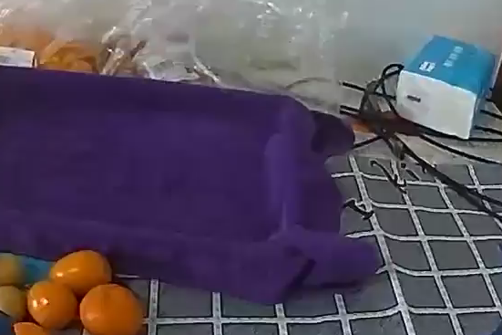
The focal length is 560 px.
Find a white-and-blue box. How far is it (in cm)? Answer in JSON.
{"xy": [444, 83], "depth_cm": 56.5}
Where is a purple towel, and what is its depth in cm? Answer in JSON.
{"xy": [196, 185], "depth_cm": 46.9}
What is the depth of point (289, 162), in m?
0.46
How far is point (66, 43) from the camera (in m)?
0.60
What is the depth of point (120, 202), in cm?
43.9
